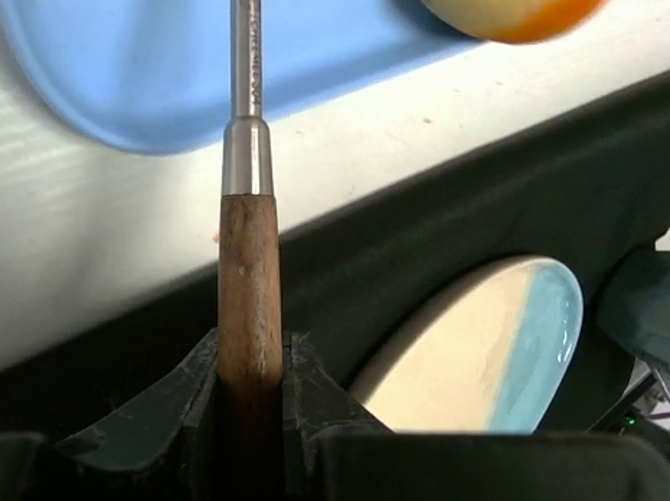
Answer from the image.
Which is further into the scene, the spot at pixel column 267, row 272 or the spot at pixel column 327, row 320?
It's the spot at pixel column 327, row 320.
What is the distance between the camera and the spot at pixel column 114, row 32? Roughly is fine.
13 cm or so.
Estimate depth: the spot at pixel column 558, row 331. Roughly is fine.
Its depth is about 34 cm.
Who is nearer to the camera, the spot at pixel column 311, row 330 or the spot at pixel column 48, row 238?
The spot at pixel column 48, row 238, I think.
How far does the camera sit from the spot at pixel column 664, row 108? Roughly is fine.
Approximately 30 cm.
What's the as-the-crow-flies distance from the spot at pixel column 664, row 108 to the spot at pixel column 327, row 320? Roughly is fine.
Roughly 22 cm in a straight line.
